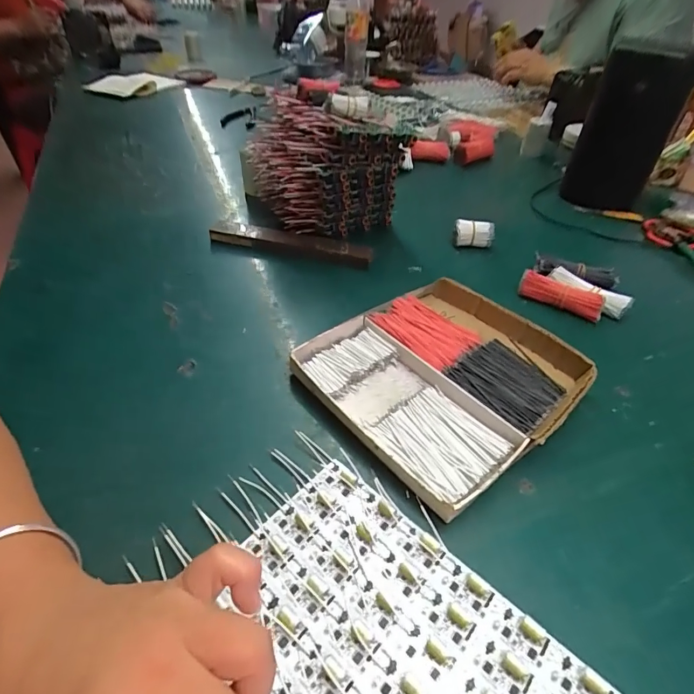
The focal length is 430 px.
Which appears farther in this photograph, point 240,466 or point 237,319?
point 237,319

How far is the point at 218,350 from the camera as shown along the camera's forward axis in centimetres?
40.9

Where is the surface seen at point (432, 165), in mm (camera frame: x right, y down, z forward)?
(158, -333, 781)

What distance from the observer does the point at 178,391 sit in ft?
1.235

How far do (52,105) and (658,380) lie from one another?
189.5 cm

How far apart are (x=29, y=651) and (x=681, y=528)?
380 millimetres

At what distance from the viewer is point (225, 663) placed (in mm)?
173

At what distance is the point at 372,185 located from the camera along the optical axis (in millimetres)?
540

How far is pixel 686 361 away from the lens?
16.59 inches

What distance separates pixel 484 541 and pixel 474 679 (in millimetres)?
77

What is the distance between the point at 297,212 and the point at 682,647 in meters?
0.532

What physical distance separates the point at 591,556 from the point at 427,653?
0.427ft

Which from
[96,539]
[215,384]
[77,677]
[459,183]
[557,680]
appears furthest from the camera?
[459,183]

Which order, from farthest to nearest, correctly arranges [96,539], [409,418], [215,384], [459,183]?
[459,183] → [215,384] → [409,418] → [96,539]

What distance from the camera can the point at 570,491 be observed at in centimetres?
31.4

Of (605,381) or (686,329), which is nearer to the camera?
(605,381)

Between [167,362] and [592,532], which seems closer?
[592,532]

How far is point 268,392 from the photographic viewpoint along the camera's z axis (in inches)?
14.69

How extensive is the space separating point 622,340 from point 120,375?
0.493m

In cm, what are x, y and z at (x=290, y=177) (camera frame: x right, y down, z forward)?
(-6.7, -20.1, 50.6)

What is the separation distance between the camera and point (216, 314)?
44.6 centimetres

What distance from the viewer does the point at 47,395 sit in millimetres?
371

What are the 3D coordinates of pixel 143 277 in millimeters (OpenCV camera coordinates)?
(-236, -81, 493)
